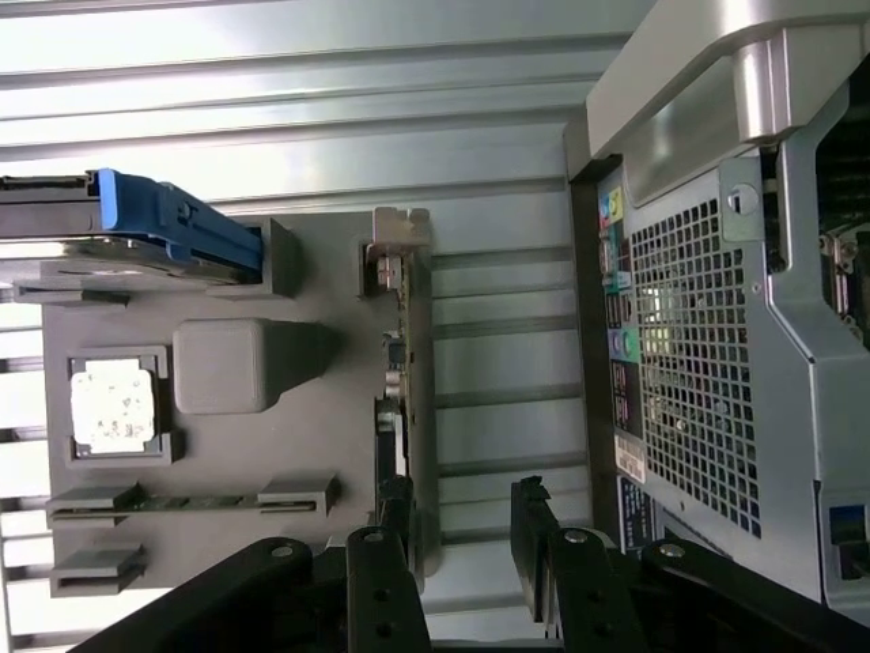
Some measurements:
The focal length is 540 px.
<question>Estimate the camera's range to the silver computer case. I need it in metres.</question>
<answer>0.171 metres</answer>
